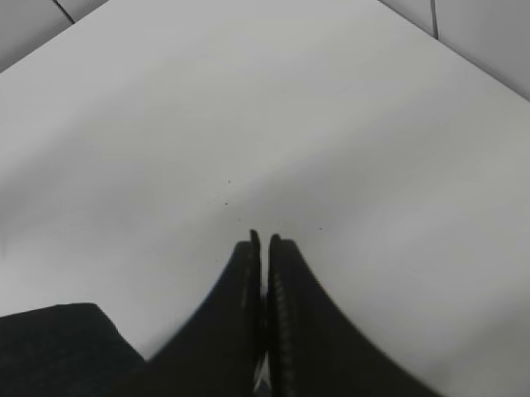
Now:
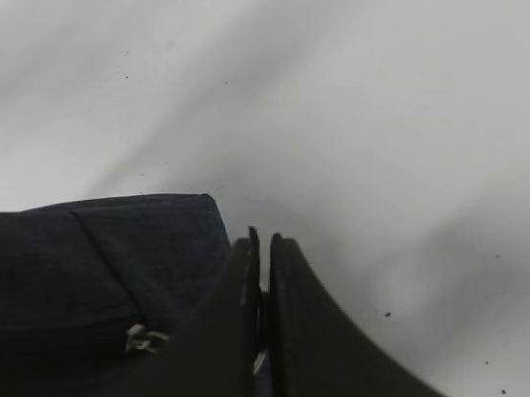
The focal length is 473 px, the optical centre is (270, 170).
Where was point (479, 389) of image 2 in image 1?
out of view
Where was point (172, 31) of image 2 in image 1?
[274, 177]
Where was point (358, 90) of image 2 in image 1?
[444, 267]
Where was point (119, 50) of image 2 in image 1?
[223, 184]
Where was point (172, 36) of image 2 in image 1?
[274, 181]
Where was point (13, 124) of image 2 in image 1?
[115, 230]
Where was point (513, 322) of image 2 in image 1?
out of view
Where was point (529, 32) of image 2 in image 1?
out of view
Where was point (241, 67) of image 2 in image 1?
[335, 222]
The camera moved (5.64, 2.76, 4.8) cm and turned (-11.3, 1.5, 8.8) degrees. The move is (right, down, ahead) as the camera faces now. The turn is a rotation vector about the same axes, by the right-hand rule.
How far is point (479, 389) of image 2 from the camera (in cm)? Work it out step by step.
Same point in image 1: out of view, so can't triangulate
Estimated depth ~ 18.7 cm
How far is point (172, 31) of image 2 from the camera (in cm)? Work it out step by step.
Same point in image 1: (274, 177)
Lens distortion: small
With the camera's turn undone = (274, 177) rotated by (11.3, -1.5, -8.8) degrees = (255, 83)
Parallax in x = 255 - 172 = 83 px
Pixels from centre = 255 - 270 = -15 px
Depth = (focal length * move right - pixels from centre * move ahead) / parallax = (473 * 5.64 - (-15) * 4.8) / 83 = (2667.72 - (-72)) / 83 = 2739.72 / 83 = 33.0 cm
